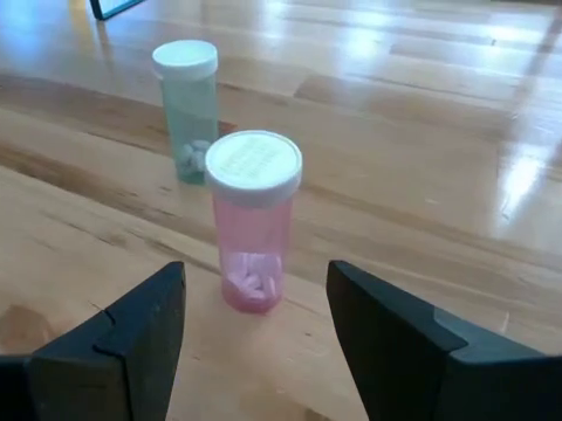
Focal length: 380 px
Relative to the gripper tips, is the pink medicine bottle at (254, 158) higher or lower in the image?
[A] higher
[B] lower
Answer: A
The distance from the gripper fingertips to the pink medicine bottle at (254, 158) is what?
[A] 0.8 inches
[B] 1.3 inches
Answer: B
